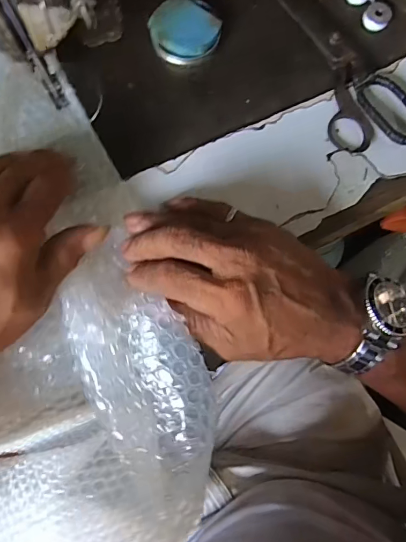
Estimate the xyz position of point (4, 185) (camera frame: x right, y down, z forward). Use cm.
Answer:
(-12.3, -5.3, 26.0)

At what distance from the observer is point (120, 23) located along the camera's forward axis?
1.157 ft

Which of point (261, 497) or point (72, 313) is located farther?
point (261, 497)

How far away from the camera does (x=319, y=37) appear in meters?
0.350

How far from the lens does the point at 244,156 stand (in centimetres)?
32.9

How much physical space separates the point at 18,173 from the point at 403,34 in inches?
13.01

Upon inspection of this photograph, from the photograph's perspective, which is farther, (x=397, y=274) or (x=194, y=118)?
(x=397, y=274)

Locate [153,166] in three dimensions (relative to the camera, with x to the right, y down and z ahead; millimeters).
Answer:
(-38, -80, 327)

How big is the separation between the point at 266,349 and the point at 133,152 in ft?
0.587

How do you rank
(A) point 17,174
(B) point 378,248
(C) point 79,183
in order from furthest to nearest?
(B) point 378,248 > (C) point 79,183 > (A) point 17,174

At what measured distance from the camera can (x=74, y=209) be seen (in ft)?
1.015

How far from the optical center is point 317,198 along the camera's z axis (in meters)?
0.327

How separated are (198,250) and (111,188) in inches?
3.98

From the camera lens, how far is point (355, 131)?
1.094 feet

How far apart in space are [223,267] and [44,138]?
0.178m

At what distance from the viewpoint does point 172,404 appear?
0.926ft

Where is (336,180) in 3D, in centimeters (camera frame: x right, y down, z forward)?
(10.2, -6.9, 33.0)

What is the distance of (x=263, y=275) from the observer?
0.838ft

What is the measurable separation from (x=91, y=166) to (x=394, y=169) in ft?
0.758

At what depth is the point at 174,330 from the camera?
0.276m

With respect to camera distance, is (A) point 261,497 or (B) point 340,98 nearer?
(B) point 340,98

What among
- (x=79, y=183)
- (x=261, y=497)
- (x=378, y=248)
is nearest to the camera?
(x=79, y=183)
